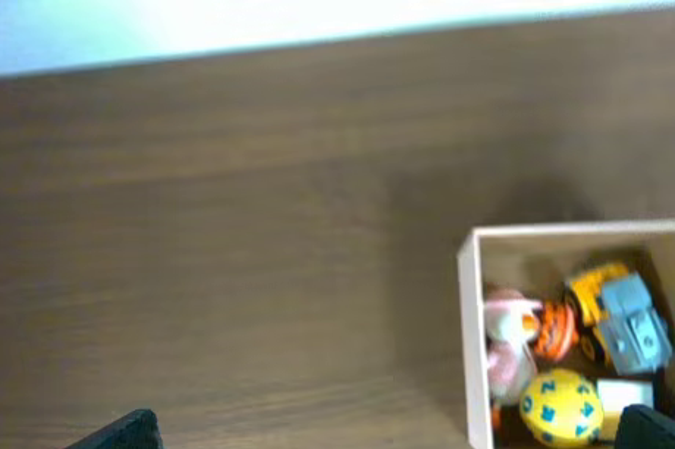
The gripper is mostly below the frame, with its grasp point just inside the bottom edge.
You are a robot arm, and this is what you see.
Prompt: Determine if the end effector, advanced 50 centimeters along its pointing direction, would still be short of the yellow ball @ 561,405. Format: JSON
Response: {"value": false}

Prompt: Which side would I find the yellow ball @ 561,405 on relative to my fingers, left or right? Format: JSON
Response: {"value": "right"}

